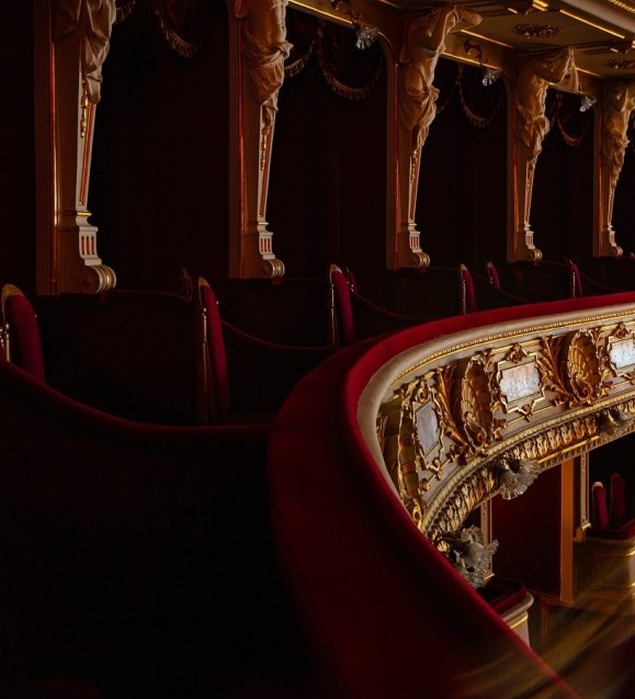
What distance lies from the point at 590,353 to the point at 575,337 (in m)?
0.20

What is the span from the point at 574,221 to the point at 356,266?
386 cm

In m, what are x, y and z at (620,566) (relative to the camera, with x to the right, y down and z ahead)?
(2.28, 1.64, 7.52)

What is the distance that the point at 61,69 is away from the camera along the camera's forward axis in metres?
4.12

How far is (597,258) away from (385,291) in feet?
13.3

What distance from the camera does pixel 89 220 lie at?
16.2 ft

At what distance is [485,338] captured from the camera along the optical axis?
3524 millimetres

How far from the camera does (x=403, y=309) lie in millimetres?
6577

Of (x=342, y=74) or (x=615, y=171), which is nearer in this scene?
(x=342, y=74)

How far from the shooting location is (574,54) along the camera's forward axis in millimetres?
8353

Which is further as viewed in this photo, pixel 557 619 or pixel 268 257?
pixel 557 619

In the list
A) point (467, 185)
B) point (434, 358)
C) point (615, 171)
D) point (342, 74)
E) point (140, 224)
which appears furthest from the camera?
point (615, 171)

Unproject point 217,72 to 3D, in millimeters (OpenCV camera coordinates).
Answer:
(-531, -1470, 5318)

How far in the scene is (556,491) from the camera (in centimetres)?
767

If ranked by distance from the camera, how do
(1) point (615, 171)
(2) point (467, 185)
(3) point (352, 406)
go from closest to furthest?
1. (3) point (352, 406)
2. (2) point (467, 185)
3. (1) point (615, 171)

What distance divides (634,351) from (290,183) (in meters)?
2.37

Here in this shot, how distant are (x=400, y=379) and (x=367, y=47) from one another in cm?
467

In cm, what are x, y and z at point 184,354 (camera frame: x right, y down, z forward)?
(-45, 2, 339)

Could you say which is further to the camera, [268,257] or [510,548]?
[510,548]

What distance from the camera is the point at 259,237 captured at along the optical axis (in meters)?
5.35

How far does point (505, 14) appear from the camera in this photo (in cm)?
708

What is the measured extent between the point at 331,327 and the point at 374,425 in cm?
310

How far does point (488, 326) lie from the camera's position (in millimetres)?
3475
